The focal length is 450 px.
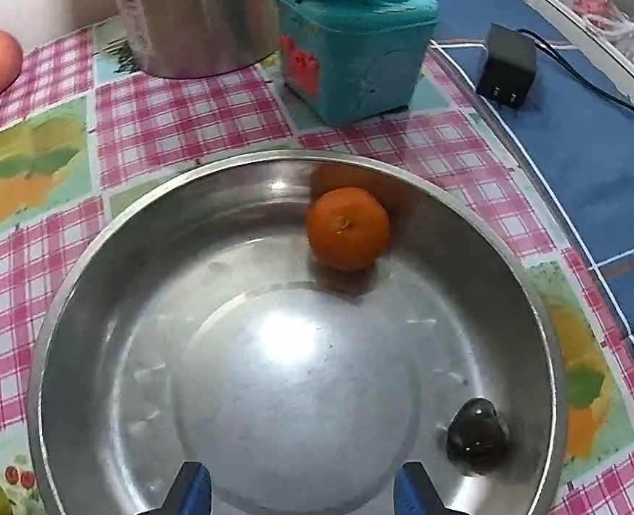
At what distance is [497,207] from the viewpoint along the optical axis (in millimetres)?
256

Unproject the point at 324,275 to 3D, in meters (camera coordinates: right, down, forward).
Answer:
(0.004, 0.009, 0.226)

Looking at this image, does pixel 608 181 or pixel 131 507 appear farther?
pixel 608 181

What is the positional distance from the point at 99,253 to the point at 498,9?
1.502ft

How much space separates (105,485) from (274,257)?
0.138 meters

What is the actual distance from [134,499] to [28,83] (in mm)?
364

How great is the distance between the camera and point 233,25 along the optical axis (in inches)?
11.29

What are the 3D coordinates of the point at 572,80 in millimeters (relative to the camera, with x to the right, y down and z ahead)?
(234, -179, 347)

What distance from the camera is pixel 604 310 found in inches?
8.90

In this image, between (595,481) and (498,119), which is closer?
(595,481)

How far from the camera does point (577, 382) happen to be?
202mm

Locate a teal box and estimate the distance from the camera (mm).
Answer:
[351, 49], 226 mm

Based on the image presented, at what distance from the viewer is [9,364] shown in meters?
0.195

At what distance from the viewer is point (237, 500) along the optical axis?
16.9 cm

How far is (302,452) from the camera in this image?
0.595 feet

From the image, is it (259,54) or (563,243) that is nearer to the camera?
(563,243)

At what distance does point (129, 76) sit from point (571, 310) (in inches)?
13.83

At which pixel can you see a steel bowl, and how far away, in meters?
(127, 325), 0.203 meters

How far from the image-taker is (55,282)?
0.220 m

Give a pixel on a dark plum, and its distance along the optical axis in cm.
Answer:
(478, 436), 17.0 cm

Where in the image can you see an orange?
(347, 228)
